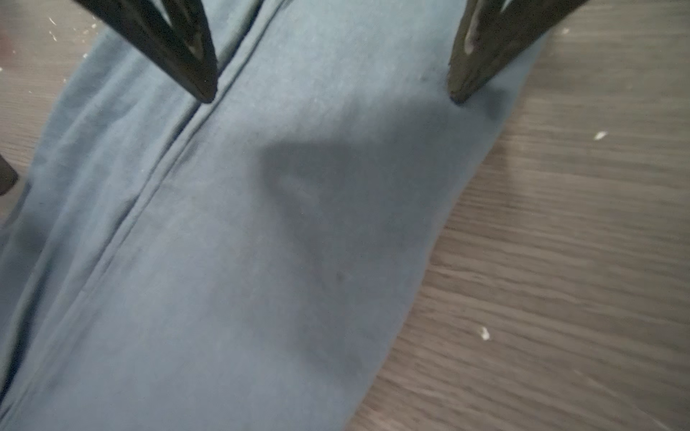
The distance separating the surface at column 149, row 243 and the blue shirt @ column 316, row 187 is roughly 7.7 cm.
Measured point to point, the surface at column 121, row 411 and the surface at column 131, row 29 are 12.0 cm apart.
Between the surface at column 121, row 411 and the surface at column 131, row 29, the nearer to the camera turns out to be the surface at column 131, row 29.
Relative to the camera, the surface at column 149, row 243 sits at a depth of 10.6 cm.
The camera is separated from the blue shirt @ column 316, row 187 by 10.4 cm.
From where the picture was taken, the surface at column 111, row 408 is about 9.2 cm away.
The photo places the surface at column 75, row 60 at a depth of 18.8 cm.
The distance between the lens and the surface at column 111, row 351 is 9.7 cm.
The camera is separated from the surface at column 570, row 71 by 8.7 cm.
